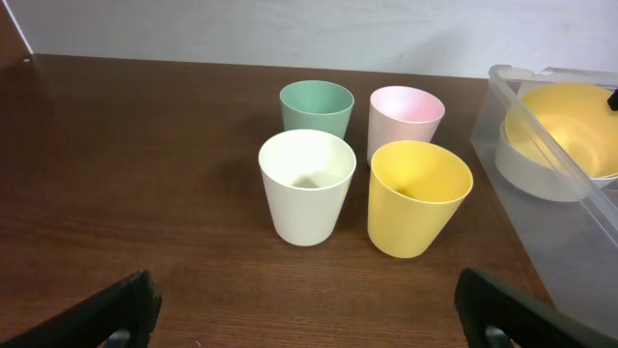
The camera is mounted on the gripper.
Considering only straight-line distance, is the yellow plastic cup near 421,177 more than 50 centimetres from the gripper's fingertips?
Nope
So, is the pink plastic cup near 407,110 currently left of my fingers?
Nope
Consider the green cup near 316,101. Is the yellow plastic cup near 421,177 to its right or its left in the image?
Right
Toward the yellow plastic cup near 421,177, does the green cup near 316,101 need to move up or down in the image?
Down
